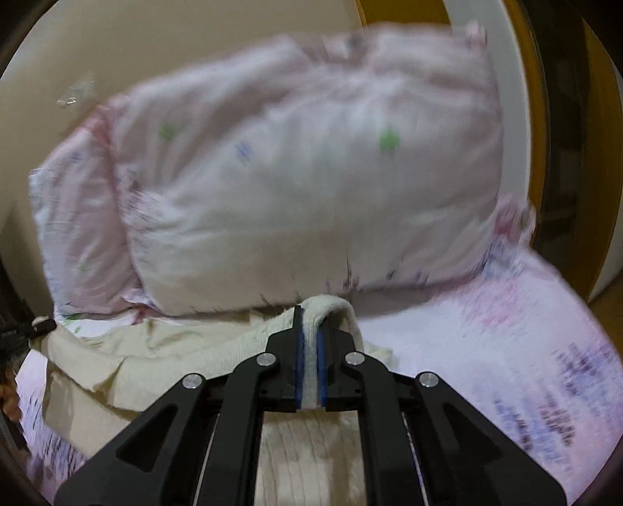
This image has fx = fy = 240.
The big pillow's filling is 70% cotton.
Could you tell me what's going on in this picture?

A black gripper holds up part of a cream knit item on a bed with floral bedding and pillows, while another dark tool and part of a hand show at the left edge.

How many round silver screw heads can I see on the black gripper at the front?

Four screw heads.

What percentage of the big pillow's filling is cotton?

The filling is 70% cotton.

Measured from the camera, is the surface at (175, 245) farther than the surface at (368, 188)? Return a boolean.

true

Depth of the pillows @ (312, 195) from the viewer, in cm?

20.5

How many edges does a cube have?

A cube has twelve edges.

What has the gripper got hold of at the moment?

It is pinching a piece of cream-coloured ribbed knit fabric.

